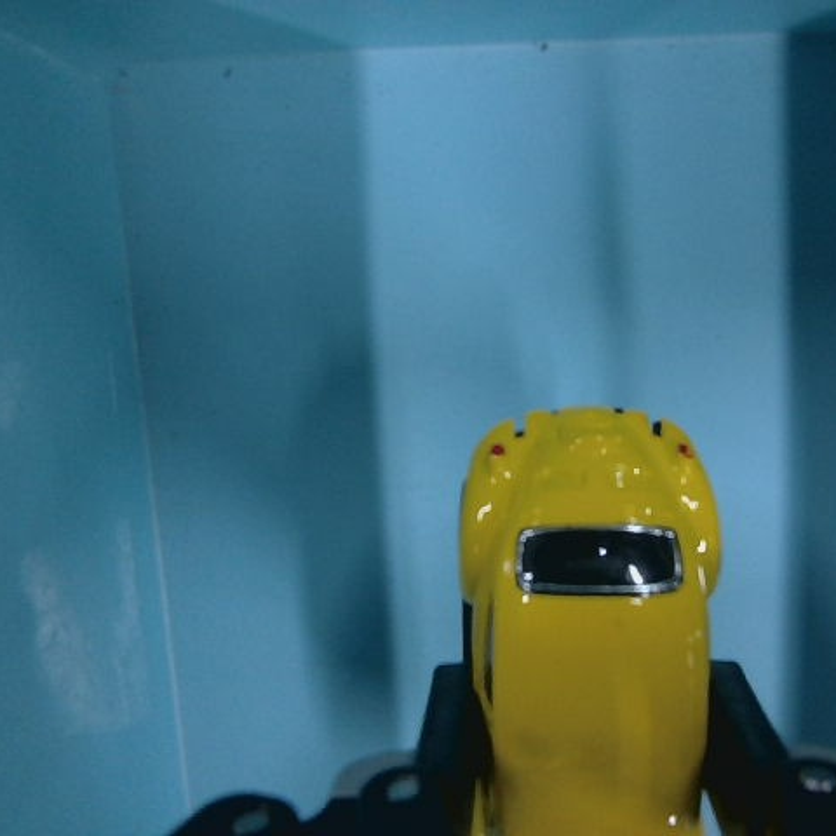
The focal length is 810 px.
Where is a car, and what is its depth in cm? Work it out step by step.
Position in the image: (589, 523)
Endpoints: (469, 621), (707, 621)
Size in the image = 707 - 469 = 238 px
Physical size ≈ 4.1 cm
Distance from the camera = focal length · physical size / size in the image = 810 · 4.1 / 238 = 14.0 cm
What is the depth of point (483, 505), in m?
0.143
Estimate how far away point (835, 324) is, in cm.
19.0
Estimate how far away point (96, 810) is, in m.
0.182
